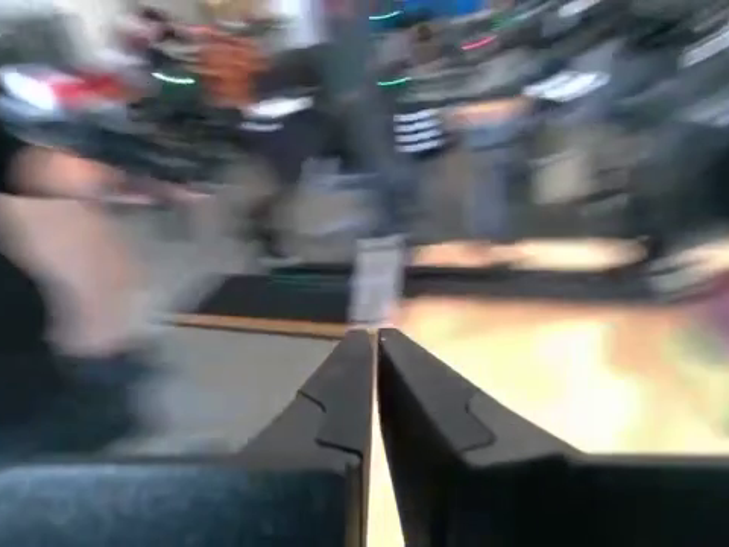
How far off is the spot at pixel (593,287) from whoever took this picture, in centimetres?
About 80.0 centimetres from the camera.
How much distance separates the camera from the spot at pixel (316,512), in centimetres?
3.6 centimetres from the camera.
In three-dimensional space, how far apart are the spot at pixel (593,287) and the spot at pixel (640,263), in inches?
approx 3.5 inches
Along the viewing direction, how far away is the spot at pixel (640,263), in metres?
The spot at pixel (640,263) sits about 0.817 metres away.
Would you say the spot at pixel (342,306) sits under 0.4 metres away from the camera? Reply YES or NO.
NO
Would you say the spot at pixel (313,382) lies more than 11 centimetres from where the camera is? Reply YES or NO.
NO
